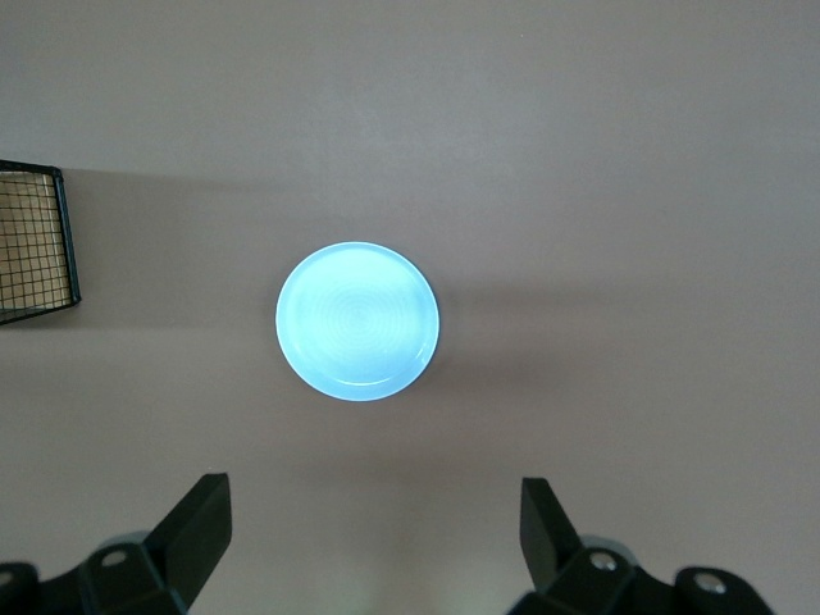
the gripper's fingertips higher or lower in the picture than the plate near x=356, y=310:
lower
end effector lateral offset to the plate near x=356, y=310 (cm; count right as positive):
-5
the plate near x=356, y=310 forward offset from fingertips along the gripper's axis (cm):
42
